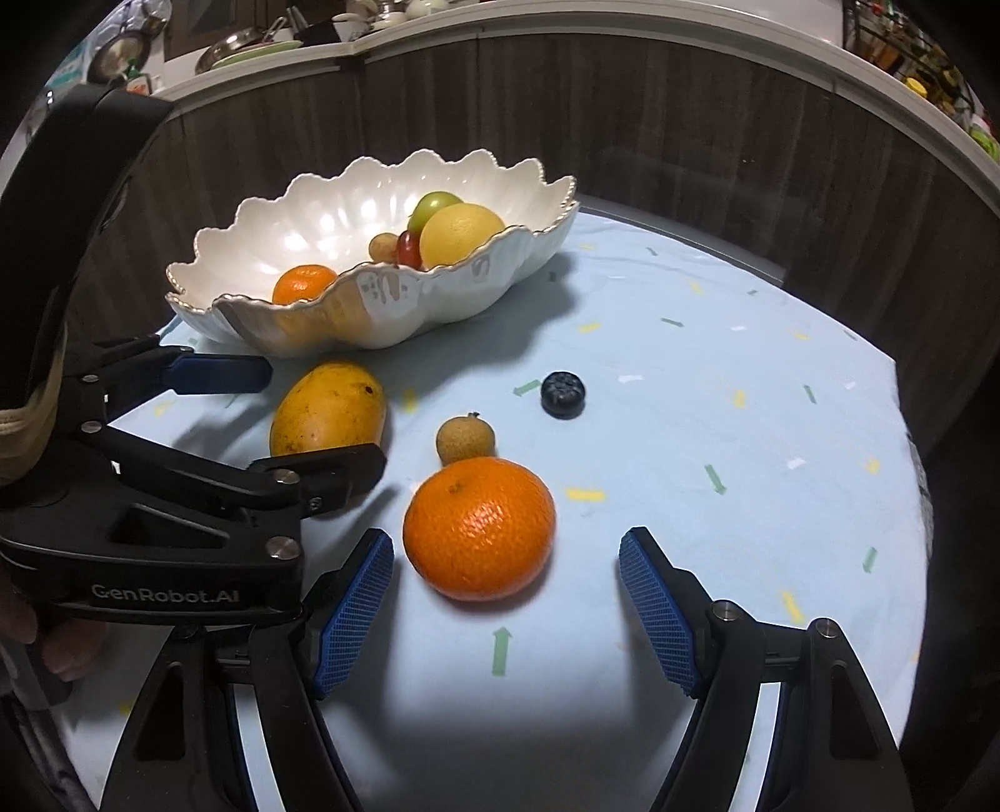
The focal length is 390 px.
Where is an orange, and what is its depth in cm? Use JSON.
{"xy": [479, 534], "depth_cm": 9.9}
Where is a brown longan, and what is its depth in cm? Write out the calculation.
Pixel: (466, 441)
Edge pixels: (435, 445), (493, 432)
Size in the image = √((493 - 435)² + (445 - 432)²) = 59 px
True size ≈ 2.3 cm
Distance from the camera = focal length × true size / size in the image = 390 × 2.3 / 59 = 15.2 cm
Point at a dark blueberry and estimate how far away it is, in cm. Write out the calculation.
Pixel: (563, 394)
Edge pixels: (562, 371), (562, 420)
Size in the image = 420 - 371 = 49 px
True size ≈ 2.3 cm
Distance from the camera = focal length × true size / size in the image = 390 × 2.3 / 49 = 18.3 cm
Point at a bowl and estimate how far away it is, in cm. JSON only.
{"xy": [263, 238], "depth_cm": 25.3}
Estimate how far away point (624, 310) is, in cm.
23.1
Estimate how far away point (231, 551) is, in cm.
6.3
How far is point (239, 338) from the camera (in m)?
0.155
